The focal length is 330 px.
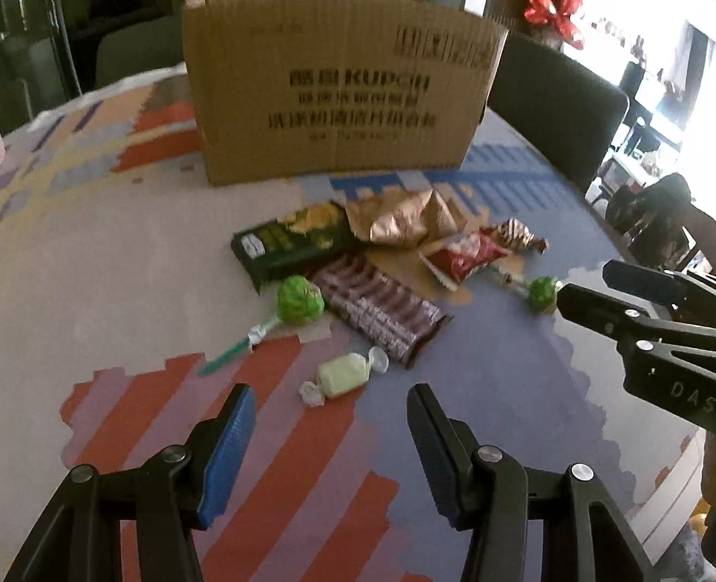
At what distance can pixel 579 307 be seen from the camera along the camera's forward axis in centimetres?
13.7

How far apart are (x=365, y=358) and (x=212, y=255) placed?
122mm

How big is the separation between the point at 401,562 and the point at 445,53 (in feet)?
1.028

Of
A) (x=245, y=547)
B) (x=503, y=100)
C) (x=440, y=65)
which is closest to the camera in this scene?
(x=245, y=547)

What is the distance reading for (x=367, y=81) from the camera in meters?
0.204

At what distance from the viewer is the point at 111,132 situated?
0.309m

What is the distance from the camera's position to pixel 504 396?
174 mm

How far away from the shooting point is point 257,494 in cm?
13.0

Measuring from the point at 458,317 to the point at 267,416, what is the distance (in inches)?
5.03

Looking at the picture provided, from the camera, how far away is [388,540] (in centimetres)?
12.4

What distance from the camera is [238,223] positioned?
226mm

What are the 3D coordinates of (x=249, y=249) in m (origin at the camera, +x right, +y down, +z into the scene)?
(-0.066, -0.025, 0.193)

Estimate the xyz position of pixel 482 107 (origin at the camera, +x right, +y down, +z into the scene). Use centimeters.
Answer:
(11.0, -15.8, 24.1)

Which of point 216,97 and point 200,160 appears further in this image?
point 200,160

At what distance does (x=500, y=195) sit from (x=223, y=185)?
251mm

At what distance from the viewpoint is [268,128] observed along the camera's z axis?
21.6 cm

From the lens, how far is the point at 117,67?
475 millimetres

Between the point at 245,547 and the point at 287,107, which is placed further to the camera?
the point at 287,107

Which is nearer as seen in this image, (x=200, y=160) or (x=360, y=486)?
(x=360, y=486)

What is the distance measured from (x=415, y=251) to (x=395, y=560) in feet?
0.625

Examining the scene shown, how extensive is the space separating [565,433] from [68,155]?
1.896 feet

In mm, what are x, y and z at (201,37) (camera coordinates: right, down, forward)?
(-91, -158, 142)

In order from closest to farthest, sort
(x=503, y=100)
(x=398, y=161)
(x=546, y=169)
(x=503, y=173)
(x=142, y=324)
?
(x=142, y=324) → (x=398, y=161) → (x=503, y=173) → (x=546, y=169) → (x=503, y=100)
